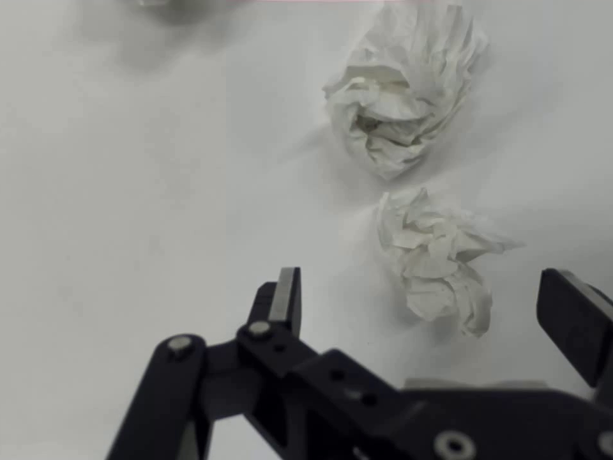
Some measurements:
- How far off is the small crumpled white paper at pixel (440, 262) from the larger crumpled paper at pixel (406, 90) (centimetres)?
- 7.2 centimetres
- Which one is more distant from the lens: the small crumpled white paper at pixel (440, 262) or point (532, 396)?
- The small crumpled white paper at pixel (440, 262)
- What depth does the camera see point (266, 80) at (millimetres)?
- 168 millimetres
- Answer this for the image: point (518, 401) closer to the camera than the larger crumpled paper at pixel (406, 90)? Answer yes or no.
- Yes
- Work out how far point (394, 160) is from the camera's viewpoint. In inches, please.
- 6.1 inches
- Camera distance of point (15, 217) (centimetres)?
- 18.2 centimetres
